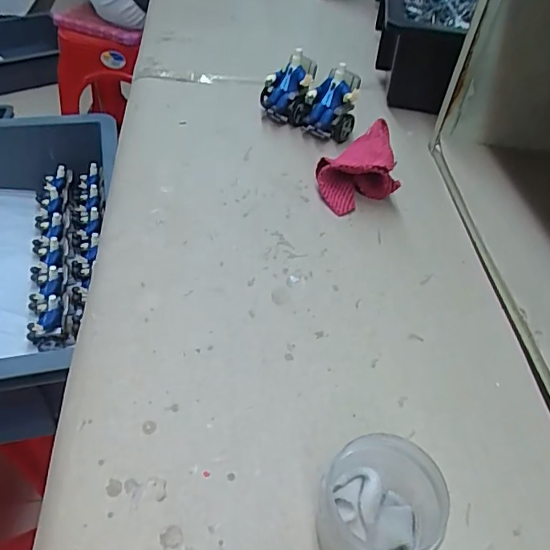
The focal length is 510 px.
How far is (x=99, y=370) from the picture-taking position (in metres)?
0.294

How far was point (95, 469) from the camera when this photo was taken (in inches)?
10.01

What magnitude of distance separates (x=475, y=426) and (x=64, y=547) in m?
0.221

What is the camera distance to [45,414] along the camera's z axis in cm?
46.9

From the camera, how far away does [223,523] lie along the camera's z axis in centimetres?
24.1

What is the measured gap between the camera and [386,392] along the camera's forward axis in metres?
0.300

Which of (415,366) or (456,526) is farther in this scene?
(415,366)

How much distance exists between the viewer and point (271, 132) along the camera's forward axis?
1.664ft

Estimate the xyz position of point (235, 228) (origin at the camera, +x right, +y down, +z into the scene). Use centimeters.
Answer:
(-3.0, -3.5, 38.9)

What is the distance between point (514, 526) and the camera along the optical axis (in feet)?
0.831

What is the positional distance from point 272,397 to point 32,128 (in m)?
0.602

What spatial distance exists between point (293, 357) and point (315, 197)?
0.558ft

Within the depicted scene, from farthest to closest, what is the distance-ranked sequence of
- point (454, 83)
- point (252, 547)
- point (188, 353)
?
point (454, 83)
point (188, 353)
point (252, 547)

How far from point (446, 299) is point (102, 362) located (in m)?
0.231

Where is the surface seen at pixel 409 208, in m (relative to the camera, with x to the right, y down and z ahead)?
(0.115, -0.058, 0.438)

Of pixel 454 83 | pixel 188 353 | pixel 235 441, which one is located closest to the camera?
pixel 235 441

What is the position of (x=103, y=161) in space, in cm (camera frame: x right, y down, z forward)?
(-24.7, -16.3, 73.3)

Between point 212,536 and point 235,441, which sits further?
point 235,441

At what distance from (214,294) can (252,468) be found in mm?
122

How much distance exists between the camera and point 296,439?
0.906ft

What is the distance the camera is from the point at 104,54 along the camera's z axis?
4.340ft

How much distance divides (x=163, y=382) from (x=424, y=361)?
0.159 m

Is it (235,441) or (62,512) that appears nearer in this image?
(62,512)
